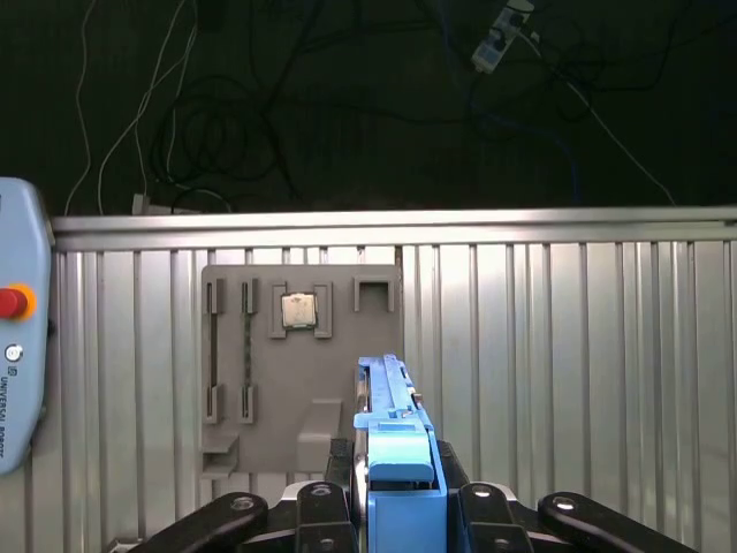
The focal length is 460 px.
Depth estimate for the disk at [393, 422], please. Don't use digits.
five inches
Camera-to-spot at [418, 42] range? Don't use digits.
fifty-two inches
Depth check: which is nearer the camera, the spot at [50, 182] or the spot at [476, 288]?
the spot at [476, 288]
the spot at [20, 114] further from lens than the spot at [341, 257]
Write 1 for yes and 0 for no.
1
